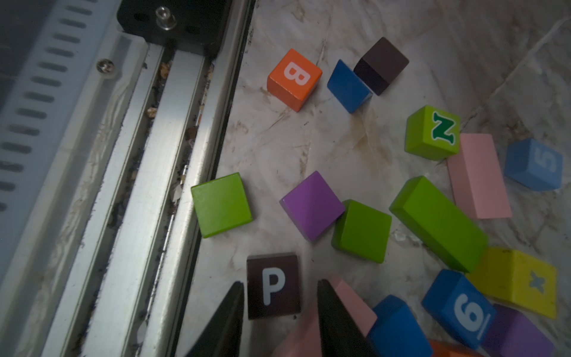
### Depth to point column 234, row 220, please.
around 11.7 centimetres

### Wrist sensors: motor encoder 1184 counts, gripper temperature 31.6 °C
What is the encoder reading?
1184 counts

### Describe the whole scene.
Green, purple, orange, blue, pink, yellow and dark brown blocks lie on a grey marbled surface, mostly towards the right. Metal rails and a slotted pale panel run along the left side. Two dark gripper fingers reach in from the bottom, near a dark block marked with a P.

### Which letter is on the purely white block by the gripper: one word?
Brown

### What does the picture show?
Colourful toy blocks, some marked with letters or numbers, are scattered on a grey marbled surface beside metal rails, with dark gripper fingers at the bottom edge.

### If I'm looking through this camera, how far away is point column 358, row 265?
around 13.5 centimetres

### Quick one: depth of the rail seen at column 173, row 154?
around 13.5 centimetres

